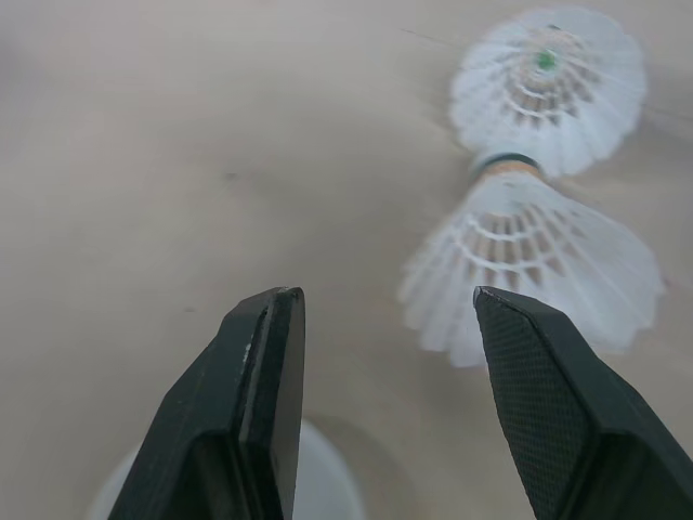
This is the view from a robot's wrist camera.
Query: Which lies at the greater depth: pixel (x=487, y=99) or pixel (x=214, y=373)?
Result: Pixel (x=487, y=99).
Query: Between pixel (x=499, y=280) and pixel (x=400, y=457), what's the distance? Roughly is fine. Write numbers in words.
Result: Seventy-four millimetres.
Query: how far past pixel (x=400, y=457) is pixel (x=545, y=200), depth-wise
Roughly is fine. Write numbers in words.
Result: Forty-seven millimetres.
Query: At what distance from the camera does pixel (x=499, y=280) appear? Roughly is fine. Write numbers in words.
Result: One hundred forty-eight millimetres.
